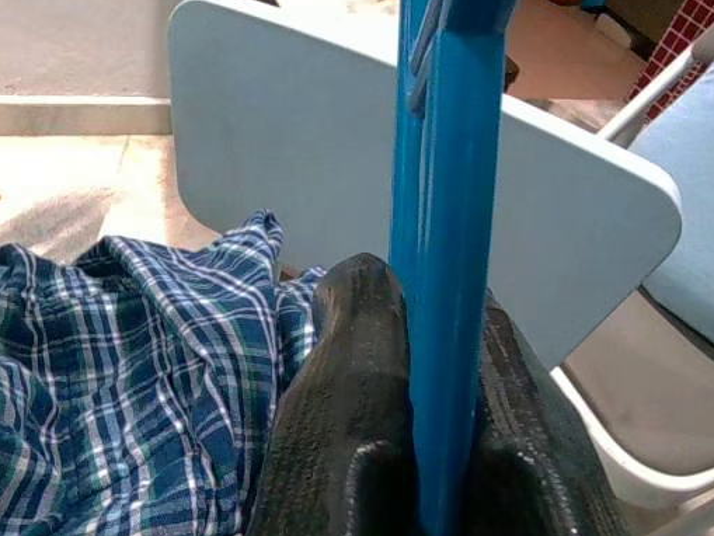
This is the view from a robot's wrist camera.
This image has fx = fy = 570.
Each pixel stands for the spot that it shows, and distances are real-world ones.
The spot at (x=647, y=177) and the spot at (x=59, y=441) are 33.2 centimeters apart.
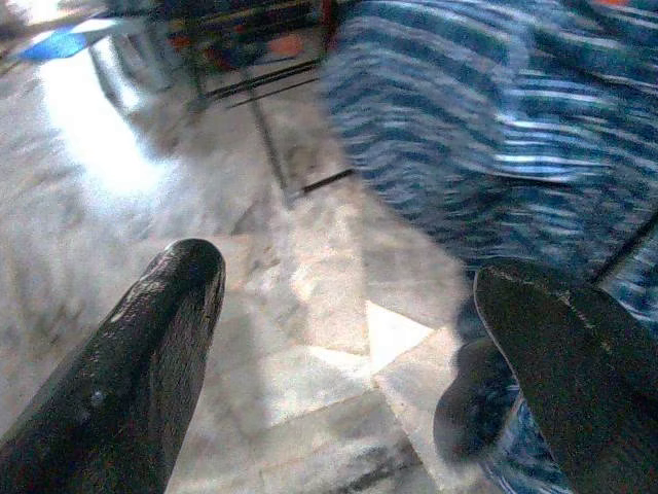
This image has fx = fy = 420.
The spot at (x=184, y=215) and the spot at (x=564, y=422) are 124.2 centimeters apart.
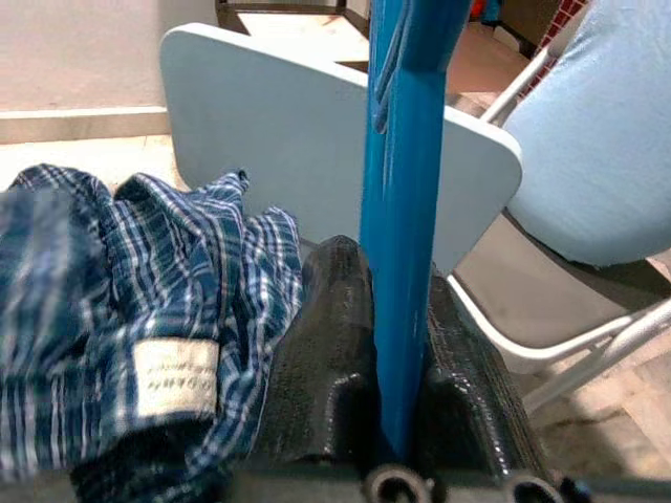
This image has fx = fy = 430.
The spot at (x=299, y=116) and the spot at (x=153, y=269) are 26.8 centimeters apart.
